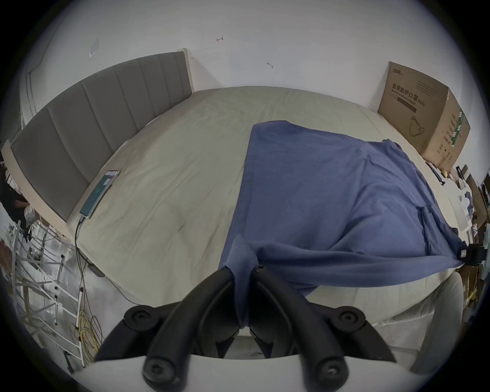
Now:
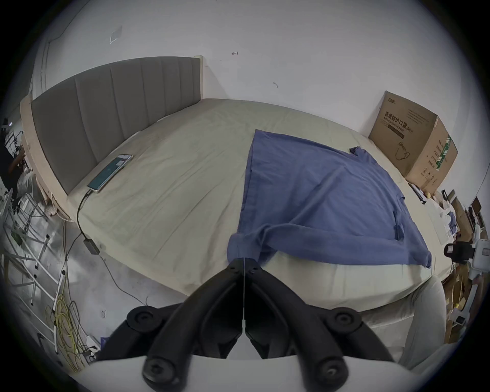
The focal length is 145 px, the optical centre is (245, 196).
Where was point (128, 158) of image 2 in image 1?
[114, 175]
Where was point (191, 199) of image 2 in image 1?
[176, 219]
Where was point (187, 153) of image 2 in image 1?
[173, 158]
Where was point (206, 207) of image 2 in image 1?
[193, 229]
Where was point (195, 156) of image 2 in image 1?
[182, 161]
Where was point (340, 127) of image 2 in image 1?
[347, 103]
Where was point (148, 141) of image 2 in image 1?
[135, 151]
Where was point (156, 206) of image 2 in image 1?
[140, 232]
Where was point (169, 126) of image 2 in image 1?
[157, 129]
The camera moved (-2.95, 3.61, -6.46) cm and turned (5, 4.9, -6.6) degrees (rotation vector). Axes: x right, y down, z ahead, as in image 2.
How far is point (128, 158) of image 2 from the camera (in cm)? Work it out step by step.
In image 1: (114, 175)
Lens distortion: too large to triangulate
Depth by eye ~ 33.2 cm
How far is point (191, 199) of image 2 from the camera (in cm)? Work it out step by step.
In image 1: (176, 219)
Lens distortion: too large to triangulate
Depth by eye ~ 26.1 cm
